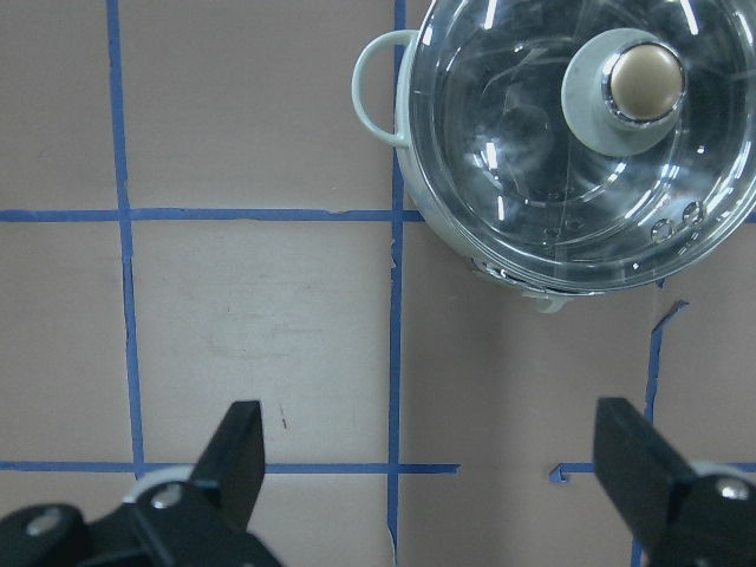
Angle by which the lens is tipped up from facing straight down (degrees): 5
